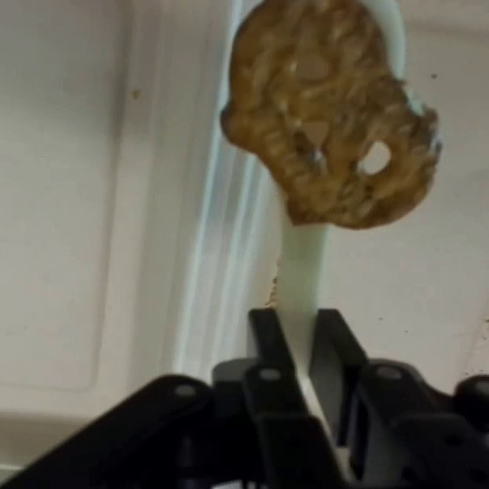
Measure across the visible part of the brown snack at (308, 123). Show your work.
True size ≈ 3.5 cm
Edge pixels: (258, 156), (392, 70)
Size in pixels = √((392 − 258)² + (156 − 70)²) = 159 px
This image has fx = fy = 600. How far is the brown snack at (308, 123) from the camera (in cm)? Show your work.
Distance from the camera = focal length × true size ÷ size in pixels = 600 × 3.5 ÷ 159 = 13.2 cm
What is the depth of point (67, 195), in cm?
22.8
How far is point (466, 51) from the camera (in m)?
0.215
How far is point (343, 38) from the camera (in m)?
0.130
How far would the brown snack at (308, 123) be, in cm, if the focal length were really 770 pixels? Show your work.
Distance from the camera = focal length × true size ÷ size in pixels = 770 × 3.5 ÷ 159 = 16.9 cm
